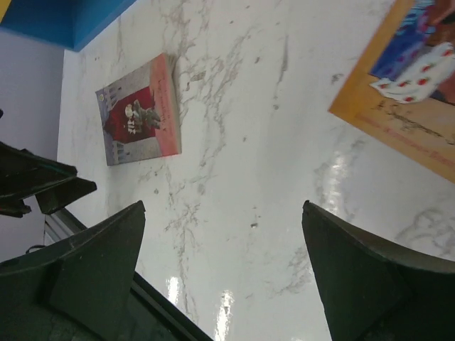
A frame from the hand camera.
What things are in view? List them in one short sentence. There are two dark gripper fingers, a small book-like item with a red picture, a larger orange item with a picture, part of a blue object, a black object at the left edge and a marbled surface.
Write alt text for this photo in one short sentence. A robot gripper's view of a marble-patterned surface with two flat, illustrated items lying on it.
Estimate how far the spot located at (412, 85) sits to the left or right of the gripper tips. Report lengths in metres. 0.126 meters right, approximately.
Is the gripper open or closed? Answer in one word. Open
gripper pushed 0.034 meters where it points... still short of the spot located at (412, 85)? (yes/no) yes
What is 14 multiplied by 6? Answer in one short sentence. 14 multiplied by 6 is 84.
